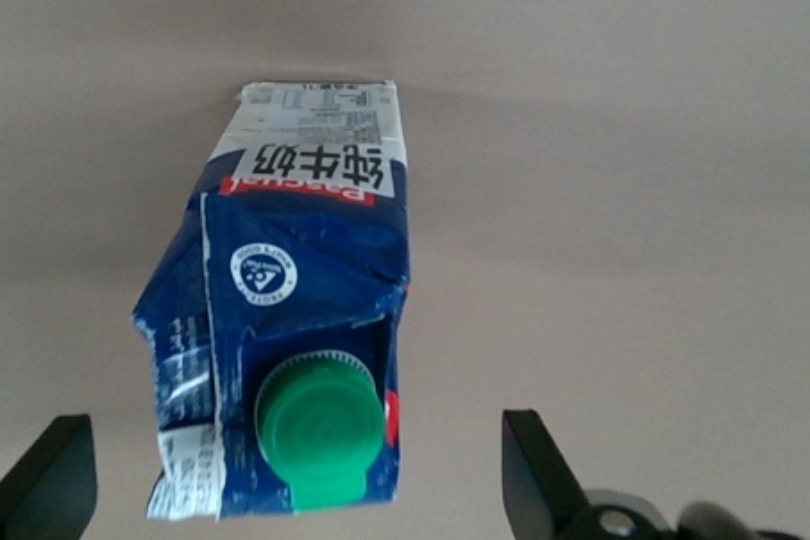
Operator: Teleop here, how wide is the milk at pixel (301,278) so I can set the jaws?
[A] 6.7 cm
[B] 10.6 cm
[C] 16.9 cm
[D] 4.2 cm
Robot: [A] 6.7 cm
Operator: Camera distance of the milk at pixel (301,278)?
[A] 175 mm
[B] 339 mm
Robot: [A] 175 mm
